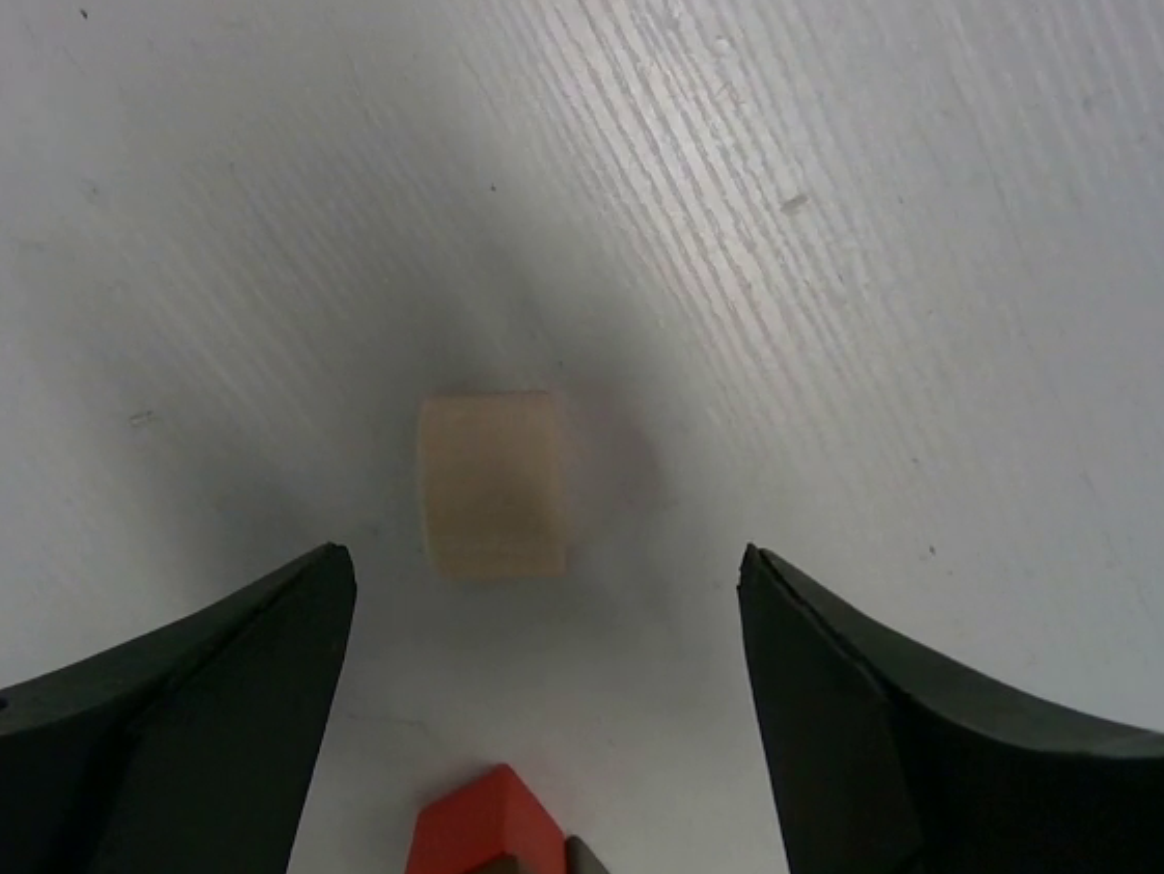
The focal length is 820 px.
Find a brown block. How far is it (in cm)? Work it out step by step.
Pixel: (488, 449)
Opposite edges: (486, 394), (496, 575)
Span in pixels = √((496 − 486)² + (575 − 394)²) = 181 px
Actual span ≈ 4.0 cm
Depth = focal length × actual span / span in pixels = 820 × 4.0 / 181 = 18.1 cm
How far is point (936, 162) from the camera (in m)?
0.171
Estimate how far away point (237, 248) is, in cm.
17.2
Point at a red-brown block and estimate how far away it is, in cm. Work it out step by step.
Pixel: (492, 818)
Opposite edges: (413, 835), (561, 835)
Span in pixels = 561 − 413 = 148 px
Actual span ≈ 3.8 cm
Depth = focal length × actual span / span in pixels = 820 × 3.8 / 148 = 21.1 cm
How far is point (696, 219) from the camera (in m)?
0.173
